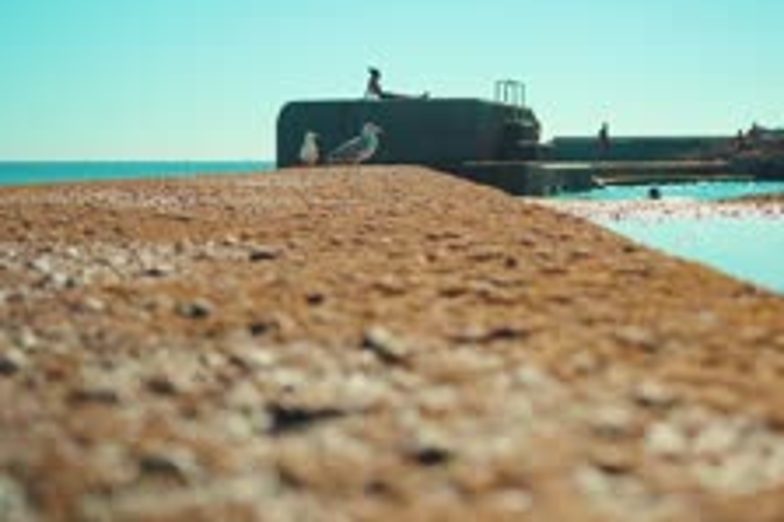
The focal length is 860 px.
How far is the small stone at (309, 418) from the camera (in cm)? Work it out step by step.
Endpoints: (267, 411), (345, 411)
Real size ≈ 35.9 cm
Size in the image = 345 - 267 = 78 px
Distance from the camera = focal length * real size / size in the image = 860 * 35.9 / 78 = 395.8 cm
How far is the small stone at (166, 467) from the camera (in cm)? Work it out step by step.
Endpoints: (137, 461), (196, 474)
Real size ≈ 23.2 cm
Size in the image = sqrt((196 - 137)^2 + (474 - 461)^2) = 60 px
Distance from the camera = focal length * real size / size in the image = 860 * 23.2 / 60 = 332.5 cm
